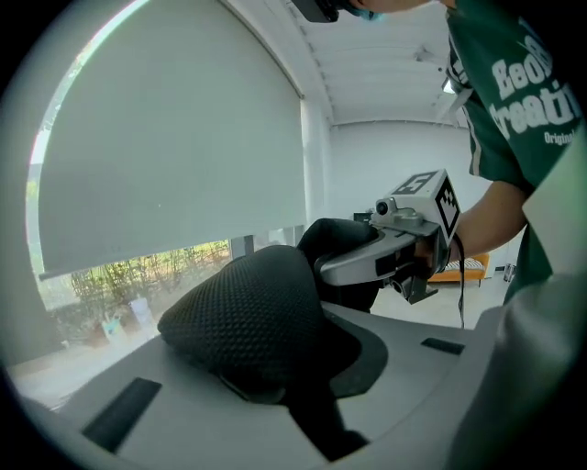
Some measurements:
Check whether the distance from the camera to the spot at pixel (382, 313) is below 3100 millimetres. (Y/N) Y
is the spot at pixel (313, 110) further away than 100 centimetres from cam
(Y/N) Y
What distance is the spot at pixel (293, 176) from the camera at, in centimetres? about 142 centimetres
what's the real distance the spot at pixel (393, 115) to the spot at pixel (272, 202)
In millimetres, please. about 3261 millimetres
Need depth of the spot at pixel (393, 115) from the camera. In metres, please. about 2.04 metres
